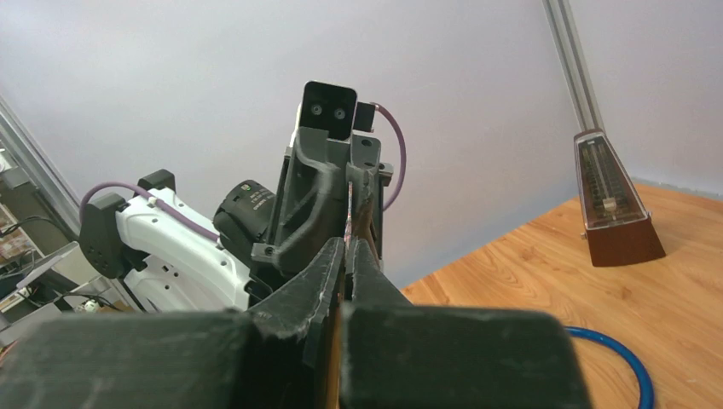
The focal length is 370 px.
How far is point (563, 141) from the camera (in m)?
0.80
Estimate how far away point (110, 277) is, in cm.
42.3
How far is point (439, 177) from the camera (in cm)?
78.5
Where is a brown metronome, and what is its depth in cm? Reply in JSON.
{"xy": [623, 242], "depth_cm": 53.5}
